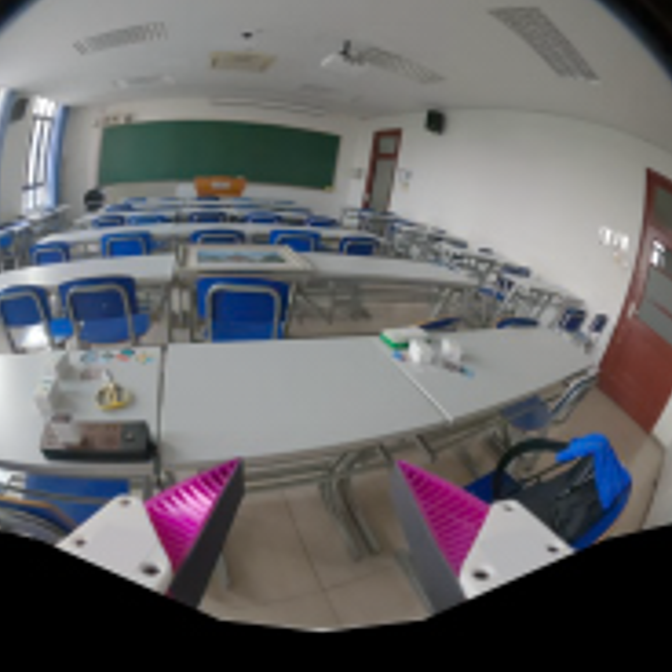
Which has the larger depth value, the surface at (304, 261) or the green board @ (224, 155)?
The green board @ (224, 155).
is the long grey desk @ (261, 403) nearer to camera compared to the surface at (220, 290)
Yes.
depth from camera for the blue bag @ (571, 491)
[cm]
56.3 centimeters.
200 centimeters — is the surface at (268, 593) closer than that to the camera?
Yes.
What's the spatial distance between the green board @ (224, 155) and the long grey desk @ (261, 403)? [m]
7.099 meters.
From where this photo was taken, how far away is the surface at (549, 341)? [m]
1.357 meters.
